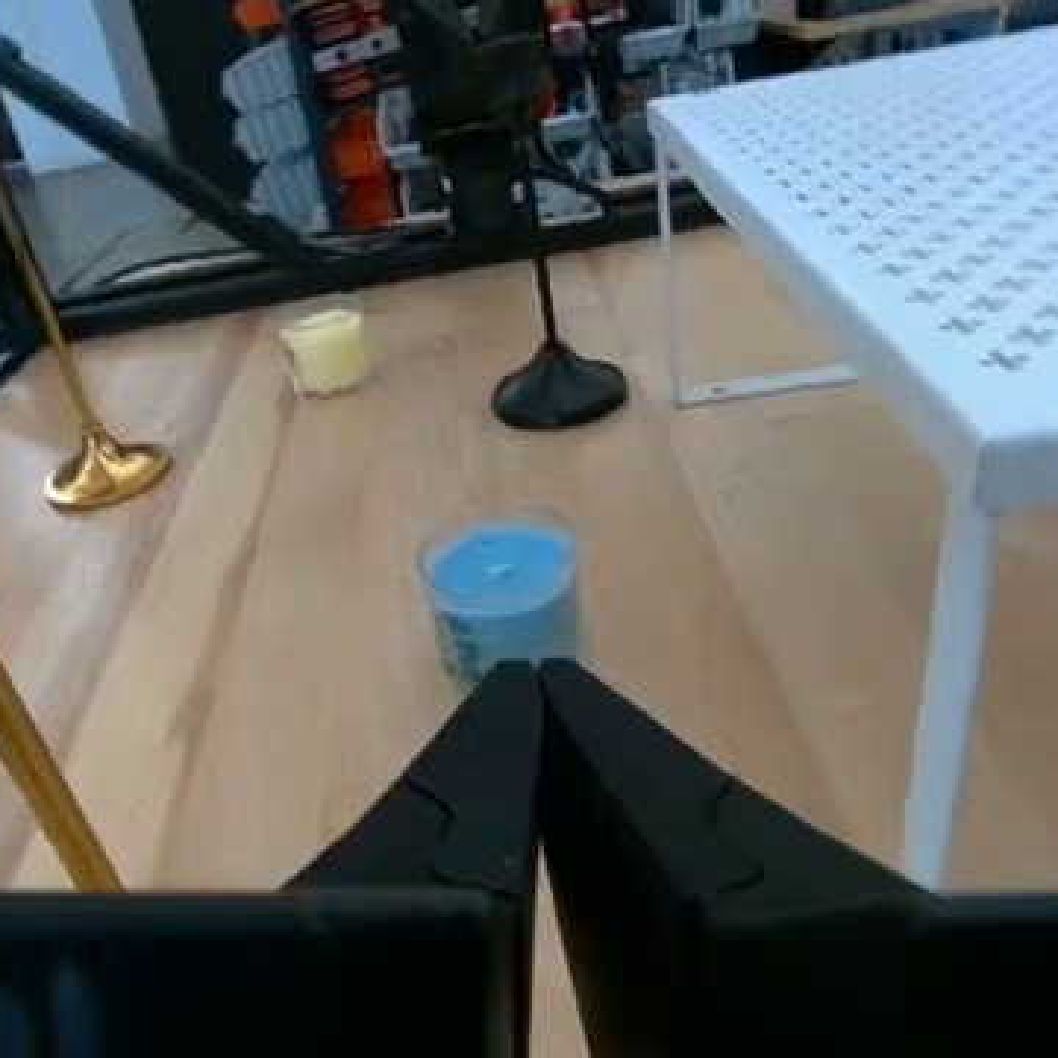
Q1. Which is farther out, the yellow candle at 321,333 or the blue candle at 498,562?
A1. The yellow candle, it's more distant.

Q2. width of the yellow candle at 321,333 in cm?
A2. The yellow candle at 321,333: about 4.2 centimeters.

